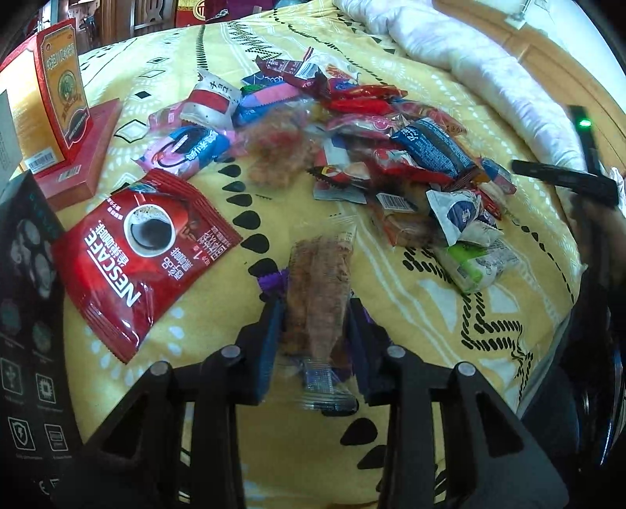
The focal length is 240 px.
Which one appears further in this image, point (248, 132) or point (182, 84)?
point (182, 84)

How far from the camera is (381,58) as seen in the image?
0.429 m

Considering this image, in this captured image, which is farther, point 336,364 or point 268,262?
point 268,262

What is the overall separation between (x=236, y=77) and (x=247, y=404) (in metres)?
0.376

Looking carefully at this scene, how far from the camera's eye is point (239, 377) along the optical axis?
0.067 m

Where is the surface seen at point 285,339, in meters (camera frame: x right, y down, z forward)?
(-0.011, 0.042, 0.107)

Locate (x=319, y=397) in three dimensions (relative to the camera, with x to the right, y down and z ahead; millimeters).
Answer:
(5, 68, 96)

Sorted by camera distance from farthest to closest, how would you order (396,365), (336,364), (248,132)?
(248,132) → (336,364) → (396,365)

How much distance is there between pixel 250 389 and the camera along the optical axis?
0.205 ft

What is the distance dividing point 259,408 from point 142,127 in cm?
26.1

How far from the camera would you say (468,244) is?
0.505ft

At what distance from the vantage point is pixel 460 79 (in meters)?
0.401

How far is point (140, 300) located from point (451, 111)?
1.762ft

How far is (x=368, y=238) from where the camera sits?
0.163 m

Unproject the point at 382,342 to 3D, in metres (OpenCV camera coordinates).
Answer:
(0.027, 0.034, 0.082)

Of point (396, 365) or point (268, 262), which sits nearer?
point (396, 365)

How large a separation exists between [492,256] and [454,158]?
0.280ft

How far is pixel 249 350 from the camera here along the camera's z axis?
7.7 centimetres

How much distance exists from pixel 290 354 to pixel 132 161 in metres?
0.196

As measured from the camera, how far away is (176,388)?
0.198 ft

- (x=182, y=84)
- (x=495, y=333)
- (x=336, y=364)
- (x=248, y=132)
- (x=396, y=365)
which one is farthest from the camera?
(x=182, y=84)

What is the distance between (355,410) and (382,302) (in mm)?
66

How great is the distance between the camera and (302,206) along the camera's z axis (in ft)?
0.550
